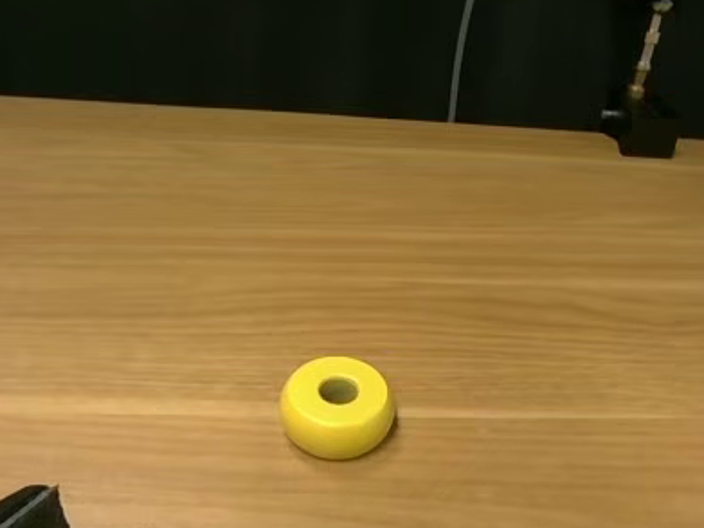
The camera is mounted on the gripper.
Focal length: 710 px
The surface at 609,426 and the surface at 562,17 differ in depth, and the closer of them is the surface at 609,426.
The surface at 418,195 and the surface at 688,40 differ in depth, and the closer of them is the surface at 418,195.
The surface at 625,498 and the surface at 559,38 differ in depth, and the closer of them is the surface at 625,498.
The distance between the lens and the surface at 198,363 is 33.5 centimetres.
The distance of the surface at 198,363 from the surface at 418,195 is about 22.0 centimetres.
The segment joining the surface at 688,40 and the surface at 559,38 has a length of 14.5 centimetres.
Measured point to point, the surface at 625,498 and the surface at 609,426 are 4.2 centimetres apart.
